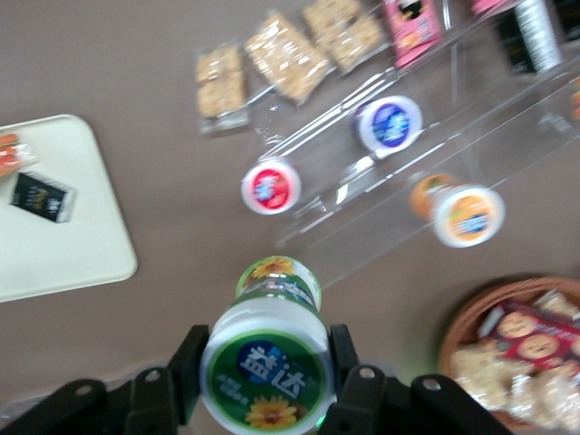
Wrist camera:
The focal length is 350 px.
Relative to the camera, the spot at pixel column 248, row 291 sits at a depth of 15.6 centimeters.
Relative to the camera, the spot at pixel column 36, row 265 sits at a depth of 56.8 centimeters.
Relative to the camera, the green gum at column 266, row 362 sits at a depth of 12.8 centimeters.
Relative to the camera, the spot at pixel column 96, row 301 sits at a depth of 59.0 centimeters.
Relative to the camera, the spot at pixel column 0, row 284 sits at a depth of 57.9 centimeters.
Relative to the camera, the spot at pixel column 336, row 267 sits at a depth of 57.2 centimeters.
